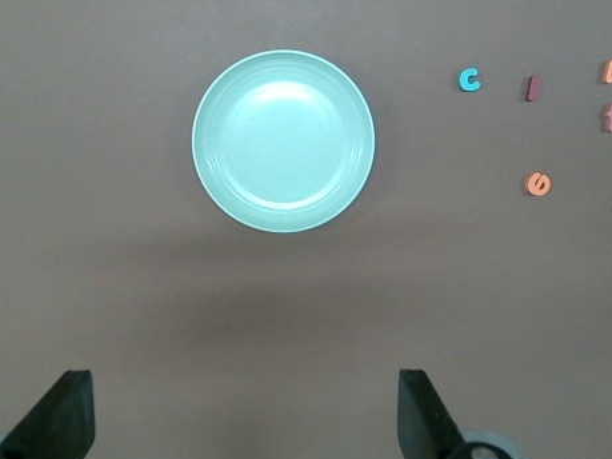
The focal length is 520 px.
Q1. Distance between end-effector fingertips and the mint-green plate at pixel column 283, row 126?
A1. Approximately 43.0 centimeters.

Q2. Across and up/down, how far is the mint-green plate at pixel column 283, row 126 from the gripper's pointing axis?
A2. Right 1.3 centimeters and up 9.2 centimeters.

